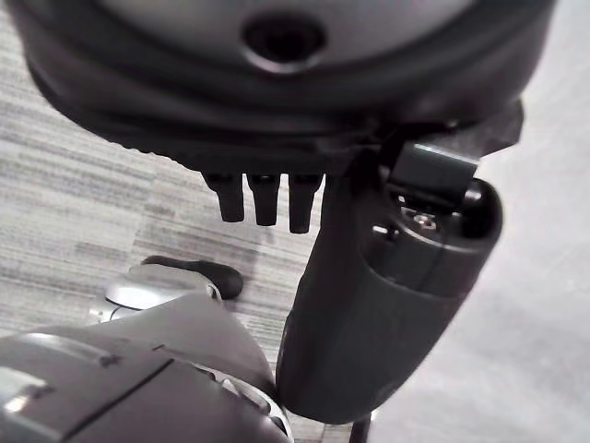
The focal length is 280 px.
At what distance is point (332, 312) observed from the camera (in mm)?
64

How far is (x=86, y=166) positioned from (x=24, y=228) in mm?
154

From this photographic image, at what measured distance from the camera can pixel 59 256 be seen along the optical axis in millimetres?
514

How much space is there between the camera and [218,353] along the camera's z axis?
0.402ft

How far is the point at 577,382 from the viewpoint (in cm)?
31.6

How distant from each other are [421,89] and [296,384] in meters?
0.08

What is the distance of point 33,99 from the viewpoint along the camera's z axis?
1.680 ft

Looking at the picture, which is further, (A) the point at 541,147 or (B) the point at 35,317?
(B) the point at 35,317

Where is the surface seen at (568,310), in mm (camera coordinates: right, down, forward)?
(345, 100, 344)

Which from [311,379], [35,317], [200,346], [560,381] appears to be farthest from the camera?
[35,317]

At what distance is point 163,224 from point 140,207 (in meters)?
0.06

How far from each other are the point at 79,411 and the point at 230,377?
1.87 inches

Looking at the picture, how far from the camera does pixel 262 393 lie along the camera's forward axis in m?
0.11

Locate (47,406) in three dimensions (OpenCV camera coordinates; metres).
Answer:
(-0.063, 0.044, 0.069)

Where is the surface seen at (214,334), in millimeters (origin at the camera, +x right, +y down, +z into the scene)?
(-42, 53, 143)

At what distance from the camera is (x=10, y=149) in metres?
0.50

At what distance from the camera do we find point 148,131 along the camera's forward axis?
5.6 centimetres

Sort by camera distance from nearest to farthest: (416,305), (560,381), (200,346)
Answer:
(416,305) → (200,346) → (560,381)

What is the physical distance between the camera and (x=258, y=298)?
0.61 m

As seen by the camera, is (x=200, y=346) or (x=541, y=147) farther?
(x=541, y=147)

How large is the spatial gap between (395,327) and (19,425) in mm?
89

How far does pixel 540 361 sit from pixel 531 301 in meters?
0.08

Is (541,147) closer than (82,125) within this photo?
No
